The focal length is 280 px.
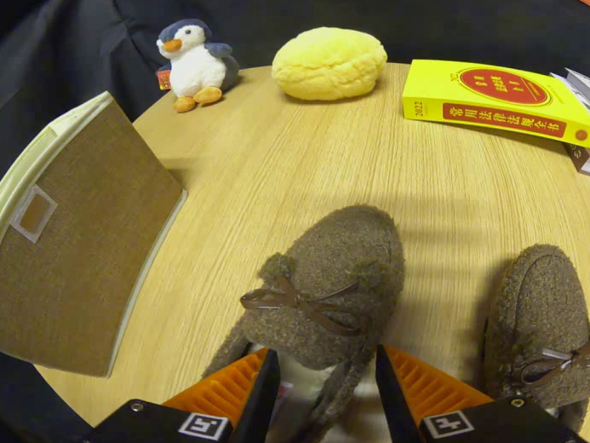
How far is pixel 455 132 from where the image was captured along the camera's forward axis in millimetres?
296

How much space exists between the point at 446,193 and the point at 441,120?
131mm

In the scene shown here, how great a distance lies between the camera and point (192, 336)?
8.93 inches

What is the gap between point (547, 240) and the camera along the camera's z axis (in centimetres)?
19.4

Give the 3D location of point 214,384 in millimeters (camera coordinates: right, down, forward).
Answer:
(-36, 77, 95)

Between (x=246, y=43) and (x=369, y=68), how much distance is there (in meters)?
0.47

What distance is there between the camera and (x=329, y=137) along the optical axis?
33.8cm

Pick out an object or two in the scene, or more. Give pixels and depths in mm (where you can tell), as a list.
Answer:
- brown fabric storage box [75, 236]
- round wooden table [304, 159]: 326 mm
- yellow bun-shaped cushion [330, 64]: 311 mm
- plush penguin [193, 66]: 411 mm
- yellow book [501, 102]: 242 mm

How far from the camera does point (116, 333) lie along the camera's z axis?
8.84 inches

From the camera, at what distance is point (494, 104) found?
0.24 metres

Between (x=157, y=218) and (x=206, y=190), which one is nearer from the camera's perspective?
(x=157, y=218)

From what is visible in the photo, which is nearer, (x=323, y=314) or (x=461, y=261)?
(x=323, y=314)

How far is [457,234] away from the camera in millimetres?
227

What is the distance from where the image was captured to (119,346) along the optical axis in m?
0.23

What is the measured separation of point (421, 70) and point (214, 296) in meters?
0.44

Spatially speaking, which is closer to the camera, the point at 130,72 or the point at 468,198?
the point at 468,198

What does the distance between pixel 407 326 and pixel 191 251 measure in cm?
22.6

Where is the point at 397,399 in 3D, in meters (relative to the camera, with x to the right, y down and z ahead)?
(0.036, 0.076, 0.079)
